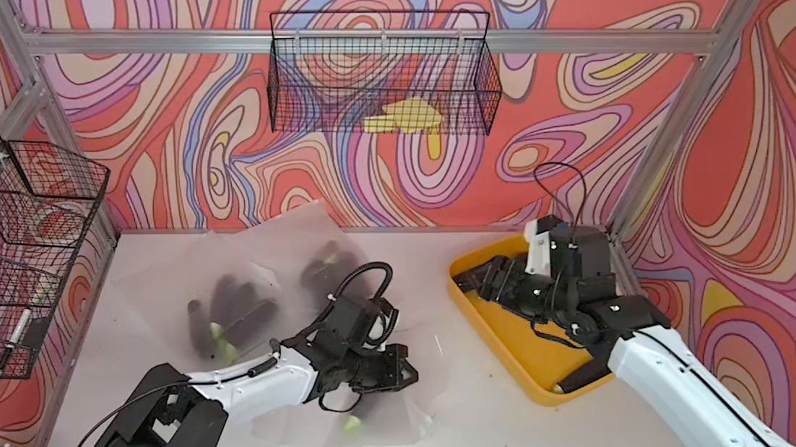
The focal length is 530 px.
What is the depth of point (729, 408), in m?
0.476
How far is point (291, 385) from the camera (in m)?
0.619
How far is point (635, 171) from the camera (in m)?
1.141
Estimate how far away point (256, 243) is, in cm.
120.3
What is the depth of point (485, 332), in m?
0.969
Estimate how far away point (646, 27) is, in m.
0.921
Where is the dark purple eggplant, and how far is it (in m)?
(199, 333), 1.019 m
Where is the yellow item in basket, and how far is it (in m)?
(407, 115), 0.927 m
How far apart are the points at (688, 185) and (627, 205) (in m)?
0.165
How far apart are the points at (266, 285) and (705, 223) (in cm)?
84.2
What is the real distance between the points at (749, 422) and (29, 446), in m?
1.054
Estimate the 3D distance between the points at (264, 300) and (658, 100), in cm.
85.6
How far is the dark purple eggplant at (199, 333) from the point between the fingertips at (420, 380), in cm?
43.4
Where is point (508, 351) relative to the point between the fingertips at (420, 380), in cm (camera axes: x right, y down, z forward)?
16.7, -3.9, 6.5
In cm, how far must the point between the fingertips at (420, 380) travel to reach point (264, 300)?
35.9
